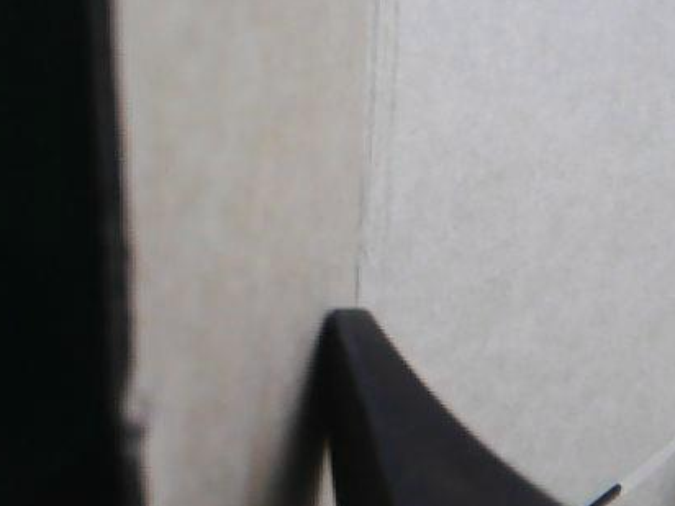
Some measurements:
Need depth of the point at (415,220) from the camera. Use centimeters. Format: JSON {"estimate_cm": 15.7}
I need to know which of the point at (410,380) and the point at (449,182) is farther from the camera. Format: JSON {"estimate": "point at (449,182)"}
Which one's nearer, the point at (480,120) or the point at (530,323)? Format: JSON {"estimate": "point at (480,120)"}
